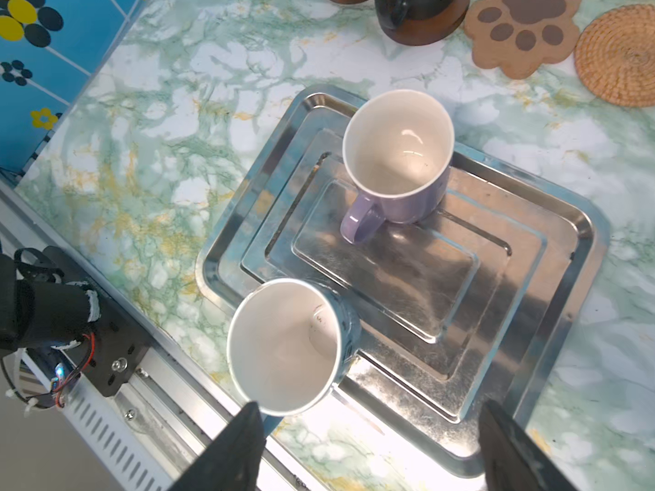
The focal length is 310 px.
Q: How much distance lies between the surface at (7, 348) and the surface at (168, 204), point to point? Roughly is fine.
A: 18cm
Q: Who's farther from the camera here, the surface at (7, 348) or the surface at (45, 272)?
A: the surface at (45, 272)
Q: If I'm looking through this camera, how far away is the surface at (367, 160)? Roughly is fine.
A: 28cm
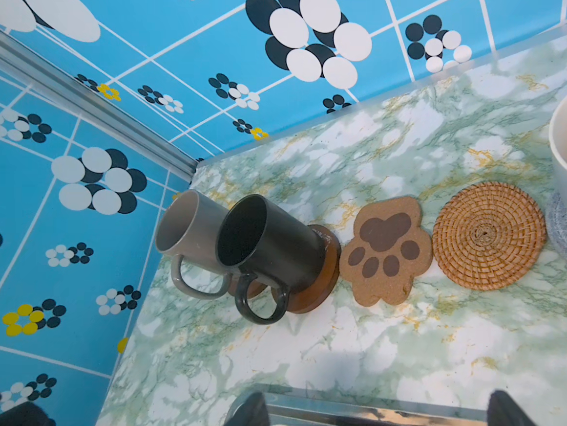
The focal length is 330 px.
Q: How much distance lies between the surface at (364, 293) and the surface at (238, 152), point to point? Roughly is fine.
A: 45cm
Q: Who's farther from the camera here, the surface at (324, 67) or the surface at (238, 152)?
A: the surface at (238, 152)
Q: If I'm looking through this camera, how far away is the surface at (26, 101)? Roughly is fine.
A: 71cm
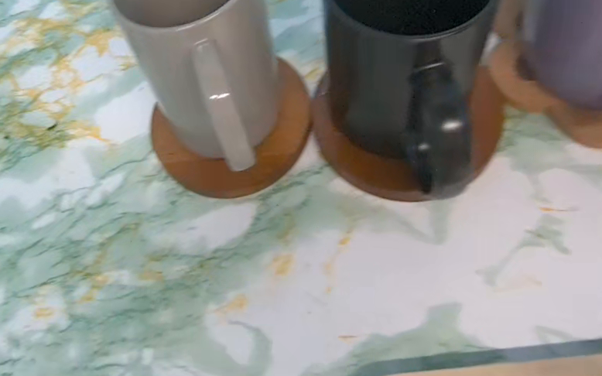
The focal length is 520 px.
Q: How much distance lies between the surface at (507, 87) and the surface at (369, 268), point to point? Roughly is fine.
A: 14cm
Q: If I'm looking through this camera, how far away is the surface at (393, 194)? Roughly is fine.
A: 32cm
